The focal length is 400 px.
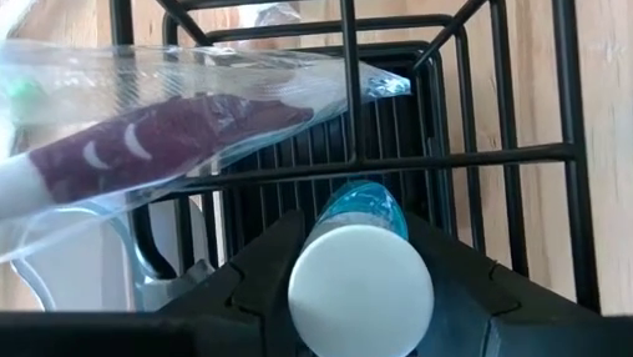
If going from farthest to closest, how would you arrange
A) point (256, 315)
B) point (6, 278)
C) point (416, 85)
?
point (6, 278)
point (416, 85)
point (256, 315)

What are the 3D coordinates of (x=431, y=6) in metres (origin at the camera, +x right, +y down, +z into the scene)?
(0.045, -0.067, 0.154)

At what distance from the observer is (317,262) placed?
0.063 metres

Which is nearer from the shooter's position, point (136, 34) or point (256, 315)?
point (256, 315)

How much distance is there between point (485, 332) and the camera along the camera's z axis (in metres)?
0.062

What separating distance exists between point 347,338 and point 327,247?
14 mm

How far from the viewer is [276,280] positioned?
2.70 inches

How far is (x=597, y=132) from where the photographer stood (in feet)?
0.505

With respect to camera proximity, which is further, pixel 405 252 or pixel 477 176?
pixel 477 176

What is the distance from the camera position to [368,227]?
0.206 feet

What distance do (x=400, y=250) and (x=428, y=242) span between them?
24 millimetres

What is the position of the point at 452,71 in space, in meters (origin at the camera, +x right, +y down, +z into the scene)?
(0.052, -0.041, 0.154)

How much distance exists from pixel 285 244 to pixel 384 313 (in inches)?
1.09

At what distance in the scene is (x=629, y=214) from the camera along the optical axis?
0.155 metres

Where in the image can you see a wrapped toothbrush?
(147, 142)

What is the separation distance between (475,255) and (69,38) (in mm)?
170

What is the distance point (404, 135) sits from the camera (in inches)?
5.70

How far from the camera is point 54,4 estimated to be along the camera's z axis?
0.160 metres
